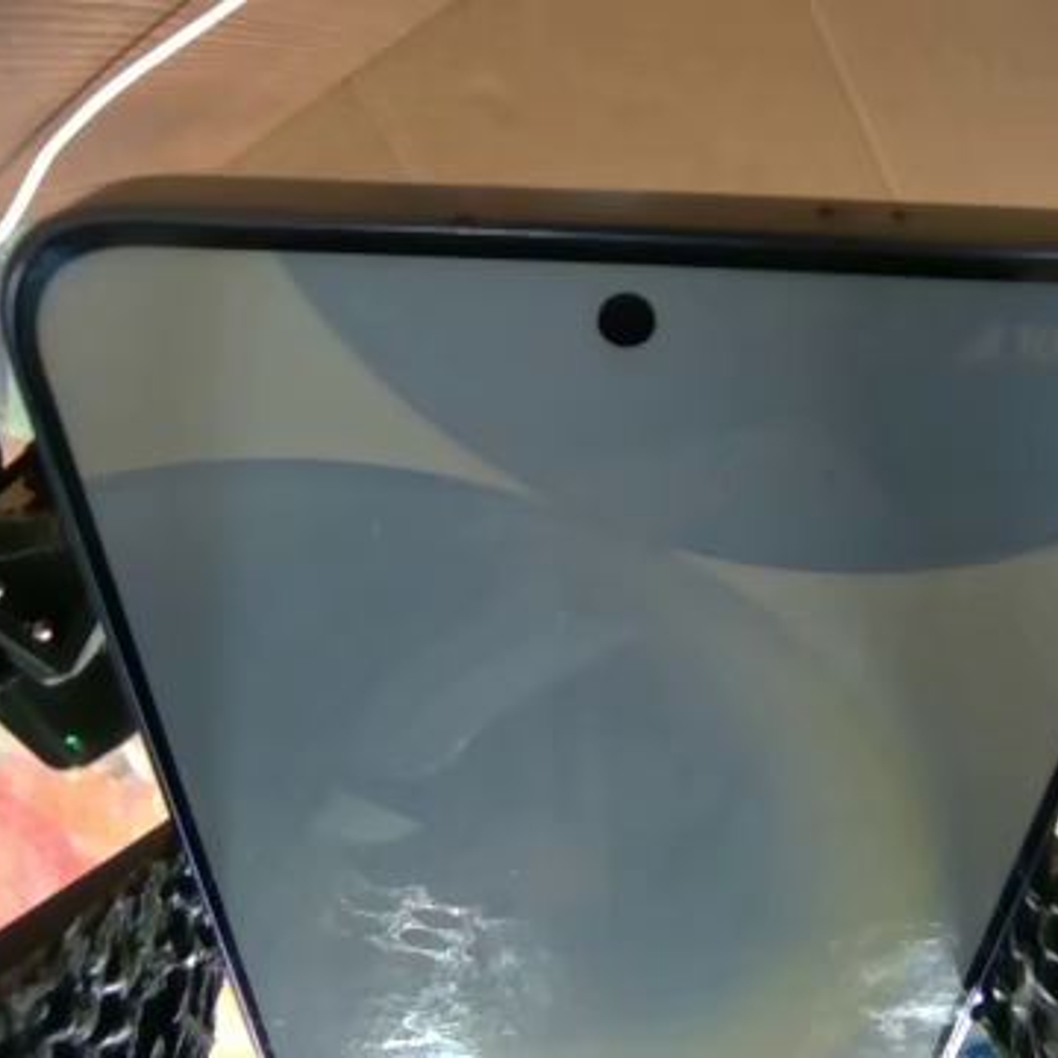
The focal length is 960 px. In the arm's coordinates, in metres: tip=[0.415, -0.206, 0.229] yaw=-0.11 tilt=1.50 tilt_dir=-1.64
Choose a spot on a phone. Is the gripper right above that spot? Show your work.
Phone: at (633, 512)
Going straight down, the gripper lands at: (616, 868)
Gap right in the image ~ 0.023 m
Gap up in the image ~ 0.014 m
Image right, in the arm's axes = (cos(yaw), sin(yaw)) = (cos(-0.11), sin(-0.11)) = (0.994, -0.110)
Image up, in the arm's axes = (-sin(yaw), cos(yaw)) = (0.110, 0.994)
Move = gap right * image right + gap up * image up = 0.023 * (0.994, -0.110) + 0.014 * (0.110, 0.994) = (0.024, 0.011) m
Target = tip + move = (0.415, -0.206) + (0.024, 0.011) = (0.439, -0.195) m
Length of the move = sqrt(0.024**2 + 0.011**2) = 0.026 m
Lined up (within 0.02 m)? 0.026 >= 0.02, so no
